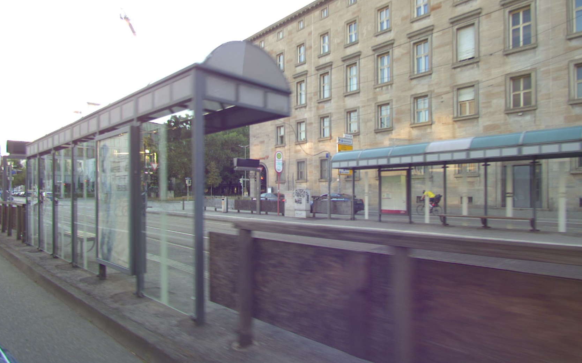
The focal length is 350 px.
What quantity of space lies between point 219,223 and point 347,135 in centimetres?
1664

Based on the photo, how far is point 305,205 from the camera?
17.7m

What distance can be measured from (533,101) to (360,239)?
18713mm

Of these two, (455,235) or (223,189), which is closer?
(455,235)

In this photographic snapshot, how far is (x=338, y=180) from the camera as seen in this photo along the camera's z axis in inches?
1334

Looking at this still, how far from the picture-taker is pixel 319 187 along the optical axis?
35609 mm

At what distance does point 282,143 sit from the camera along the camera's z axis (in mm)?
40820

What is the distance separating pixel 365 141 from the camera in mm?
31740

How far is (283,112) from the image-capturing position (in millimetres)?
4254

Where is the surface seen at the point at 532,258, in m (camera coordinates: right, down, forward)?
(5.34, 1.66, 7.82)

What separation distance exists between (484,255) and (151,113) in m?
7.75

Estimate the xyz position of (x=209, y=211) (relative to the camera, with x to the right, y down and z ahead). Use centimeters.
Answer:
(-82, 30, 347)

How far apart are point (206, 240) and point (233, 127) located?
263 inches

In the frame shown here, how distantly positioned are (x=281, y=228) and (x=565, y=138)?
9.65 metres

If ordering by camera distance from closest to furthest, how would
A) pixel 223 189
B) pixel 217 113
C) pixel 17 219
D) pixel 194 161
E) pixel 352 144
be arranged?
pixel 194 161 < pixel 217 113 < pixel 17 219 < pixel 223 189 < pixel 352 144

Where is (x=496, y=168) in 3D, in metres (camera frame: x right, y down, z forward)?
(13.98, -0.84, 24.08)

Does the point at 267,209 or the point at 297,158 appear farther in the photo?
the point at 297,158

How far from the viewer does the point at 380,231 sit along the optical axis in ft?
39.1

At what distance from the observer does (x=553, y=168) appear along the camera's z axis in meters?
21.8

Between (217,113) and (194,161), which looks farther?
(217,113)

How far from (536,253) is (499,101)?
63.2ft

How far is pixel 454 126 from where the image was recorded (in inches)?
1029

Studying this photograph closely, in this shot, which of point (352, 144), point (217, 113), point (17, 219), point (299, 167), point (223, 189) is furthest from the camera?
point (299, 167)
